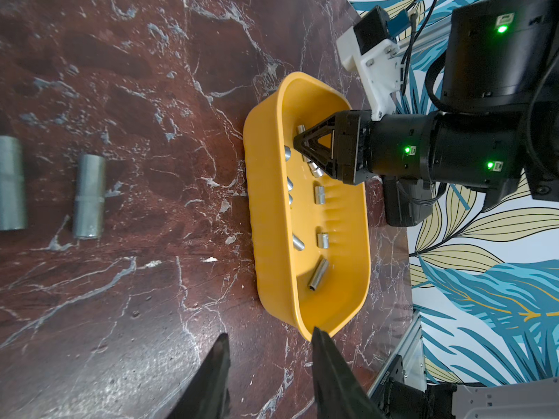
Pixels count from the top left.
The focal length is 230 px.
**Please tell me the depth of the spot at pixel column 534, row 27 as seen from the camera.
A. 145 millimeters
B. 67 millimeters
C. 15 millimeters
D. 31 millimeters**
A.

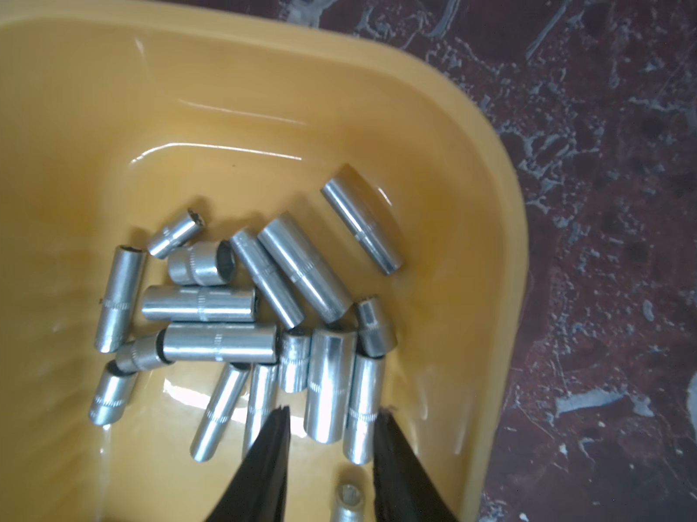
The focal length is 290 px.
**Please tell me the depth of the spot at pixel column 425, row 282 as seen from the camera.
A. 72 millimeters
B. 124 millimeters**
B.

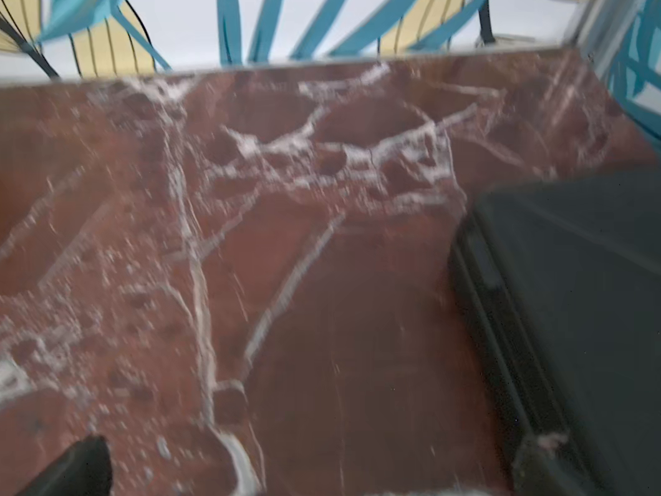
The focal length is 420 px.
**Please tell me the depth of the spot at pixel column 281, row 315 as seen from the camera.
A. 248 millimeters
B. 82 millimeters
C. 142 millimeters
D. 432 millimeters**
A.

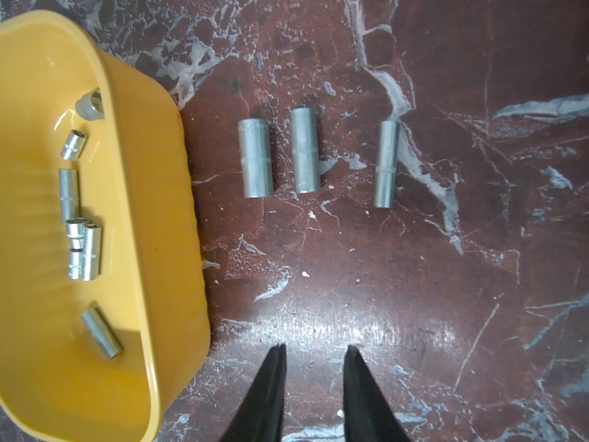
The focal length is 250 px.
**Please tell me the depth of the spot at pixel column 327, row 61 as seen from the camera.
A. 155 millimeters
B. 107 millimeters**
A.

